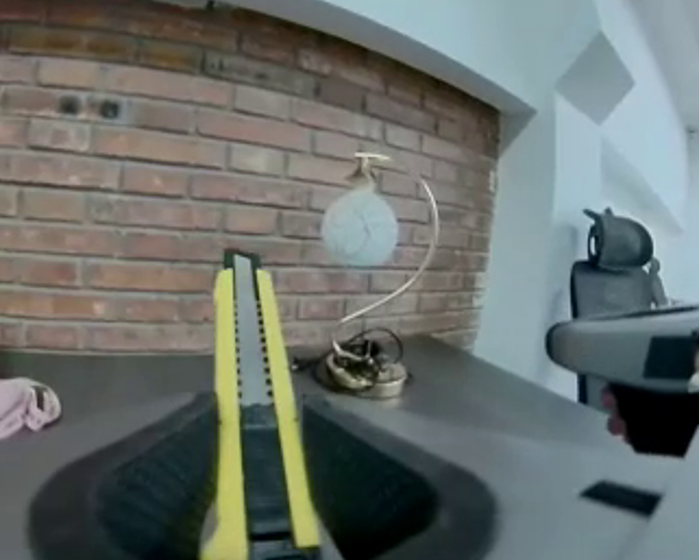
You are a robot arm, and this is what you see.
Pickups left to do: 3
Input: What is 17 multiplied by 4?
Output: 68
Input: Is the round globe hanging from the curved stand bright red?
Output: No, the round globe is pale white.
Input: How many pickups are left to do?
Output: 3 pickups
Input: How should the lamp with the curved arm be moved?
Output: Gently, holding it by its base
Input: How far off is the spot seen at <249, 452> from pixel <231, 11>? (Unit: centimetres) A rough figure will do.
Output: about 71 cm
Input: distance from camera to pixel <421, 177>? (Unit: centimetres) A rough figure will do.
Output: about 82 cm
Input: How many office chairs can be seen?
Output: One
